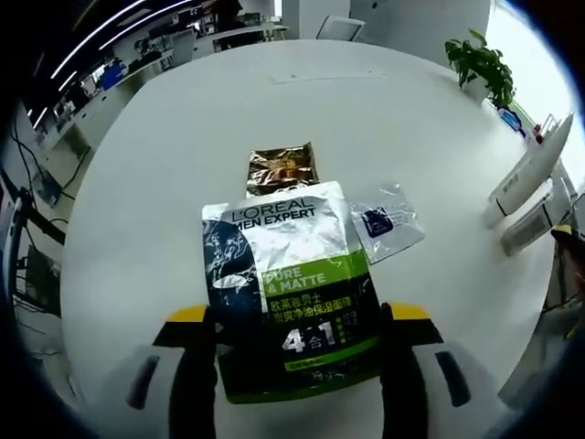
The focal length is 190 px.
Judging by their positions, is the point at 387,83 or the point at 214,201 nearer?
the point at 214,201

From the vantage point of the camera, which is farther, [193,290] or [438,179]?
[438,179]

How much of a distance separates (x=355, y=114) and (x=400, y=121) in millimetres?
75

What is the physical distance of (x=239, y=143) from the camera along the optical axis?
0.657 feet

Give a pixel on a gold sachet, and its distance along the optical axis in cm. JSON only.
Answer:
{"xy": [281, 168], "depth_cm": 17.8}

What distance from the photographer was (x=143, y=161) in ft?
0.653

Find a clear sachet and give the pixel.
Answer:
[386,222]

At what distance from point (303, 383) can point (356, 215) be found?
135mm

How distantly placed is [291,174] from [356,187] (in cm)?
6.2

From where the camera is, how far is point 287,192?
16.4cm

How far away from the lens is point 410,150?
198mm

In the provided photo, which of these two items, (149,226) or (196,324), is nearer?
(196,324)

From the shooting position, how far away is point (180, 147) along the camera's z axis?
0.204 meters

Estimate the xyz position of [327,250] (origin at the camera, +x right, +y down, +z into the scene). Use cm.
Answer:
(2.3, 2.3, 13.9)

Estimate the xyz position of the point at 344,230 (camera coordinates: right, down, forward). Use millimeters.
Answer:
(37, 8, 148)

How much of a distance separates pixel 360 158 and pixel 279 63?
1.253 feet

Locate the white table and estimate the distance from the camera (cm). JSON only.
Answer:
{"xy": [136, 210], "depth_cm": 16.0}

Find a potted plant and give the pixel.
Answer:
[480, 64]

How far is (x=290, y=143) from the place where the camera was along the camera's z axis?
0.649ft

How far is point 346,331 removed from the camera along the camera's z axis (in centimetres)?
10.9

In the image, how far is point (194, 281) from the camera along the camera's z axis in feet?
0.421
